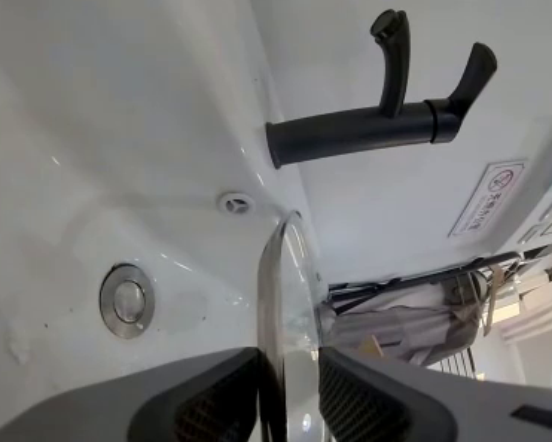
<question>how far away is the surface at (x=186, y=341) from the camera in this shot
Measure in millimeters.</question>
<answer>I'd say 215mm.</answer>
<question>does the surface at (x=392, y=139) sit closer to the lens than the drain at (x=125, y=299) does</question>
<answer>no</answer>
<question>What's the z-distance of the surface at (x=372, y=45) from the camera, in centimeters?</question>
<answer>About 19.9cm.</answer>
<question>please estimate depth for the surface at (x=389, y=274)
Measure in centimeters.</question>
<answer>Roughly 65.3cm from the viewpoint.</answer>
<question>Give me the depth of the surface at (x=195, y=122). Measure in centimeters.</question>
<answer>The depth is 13.1cm.</answer>
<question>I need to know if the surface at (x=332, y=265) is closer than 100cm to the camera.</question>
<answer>yes</answer>
